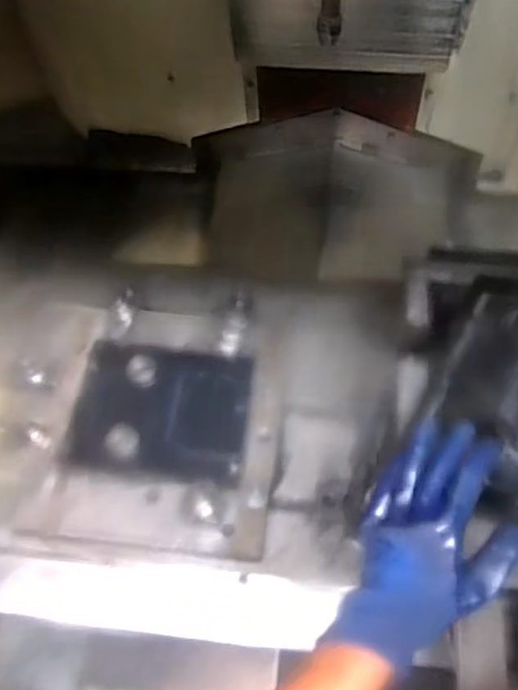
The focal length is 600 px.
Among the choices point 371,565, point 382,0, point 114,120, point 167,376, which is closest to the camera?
point 371,565

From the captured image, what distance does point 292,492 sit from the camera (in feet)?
2.721

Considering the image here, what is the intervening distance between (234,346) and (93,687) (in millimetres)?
630

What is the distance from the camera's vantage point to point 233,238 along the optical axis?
68.25 inches

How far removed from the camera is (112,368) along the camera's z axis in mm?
877

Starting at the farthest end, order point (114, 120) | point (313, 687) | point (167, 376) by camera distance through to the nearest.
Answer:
point (114, 120) > point (167, 376) > point (313, 687)

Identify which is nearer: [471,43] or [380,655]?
[380,655]

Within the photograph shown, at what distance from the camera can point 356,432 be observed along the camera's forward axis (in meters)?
0.875

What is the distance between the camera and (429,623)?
404 mm

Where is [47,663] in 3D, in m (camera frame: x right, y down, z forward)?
(-0.436, 0.661, 1.206)

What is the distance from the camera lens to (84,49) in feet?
4.847

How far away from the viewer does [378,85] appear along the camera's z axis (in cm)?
149.4

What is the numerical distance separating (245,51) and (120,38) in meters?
0.301

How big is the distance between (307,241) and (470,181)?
46.5cm

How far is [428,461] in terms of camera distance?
0.474 metres

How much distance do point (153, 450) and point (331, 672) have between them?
0.467m

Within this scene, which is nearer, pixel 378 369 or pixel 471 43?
pixel 378 369

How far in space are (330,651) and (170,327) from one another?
60.3 cm

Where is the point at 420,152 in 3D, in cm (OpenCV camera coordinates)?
(42.9, -49.9, 160.7)

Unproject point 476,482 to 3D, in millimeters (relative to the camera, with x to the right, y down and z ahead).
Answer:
(167, 107, 448)

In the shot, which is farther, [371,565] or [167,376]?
[167,376]

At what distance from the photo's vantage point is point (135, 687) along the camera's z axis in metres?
0.998

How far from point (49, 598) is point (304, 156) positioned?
49.04 inches
